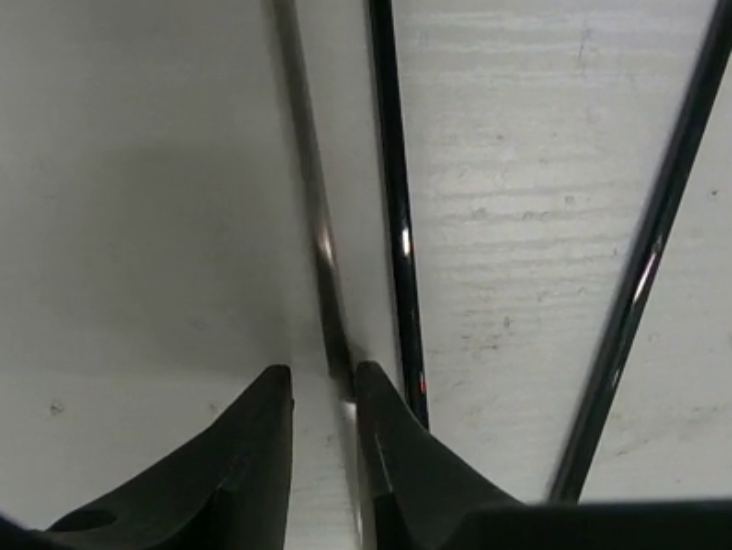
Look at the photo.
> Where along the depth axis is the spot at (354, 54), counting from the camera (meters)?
0.12 m
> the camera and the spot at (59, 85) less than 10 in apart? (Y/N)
Y
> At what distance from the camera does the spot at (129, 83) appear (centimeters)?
12 cm
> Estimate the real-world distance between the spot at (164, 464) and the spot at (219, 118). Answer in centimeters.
6 cm
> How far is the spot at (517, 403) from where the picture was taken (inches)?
6 in
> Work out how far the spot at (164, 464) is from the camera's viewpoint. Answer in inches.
4 in
